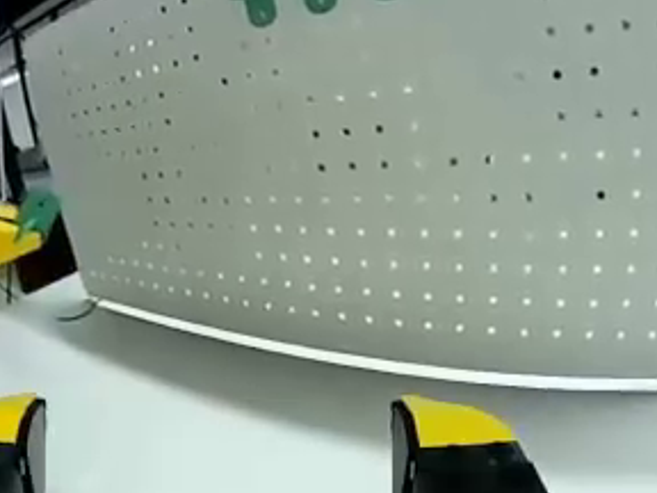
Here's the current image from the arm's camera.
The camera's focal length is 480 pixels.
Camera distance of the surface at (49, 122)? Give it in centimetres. Approx. 51.2 centimetres
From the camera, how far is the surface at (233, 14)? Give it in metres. Approx. 0.346 metres
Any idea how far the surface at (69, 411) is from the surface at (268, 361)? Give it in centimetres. Approx. 19.3 centimetres
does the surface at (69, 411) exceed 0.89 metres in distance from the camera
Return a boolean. False
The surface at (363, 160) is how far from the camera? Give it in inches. Approx. 13.8 inches
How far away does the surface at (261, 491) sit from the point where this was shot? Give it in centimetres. Approx. 29.7 centimetres
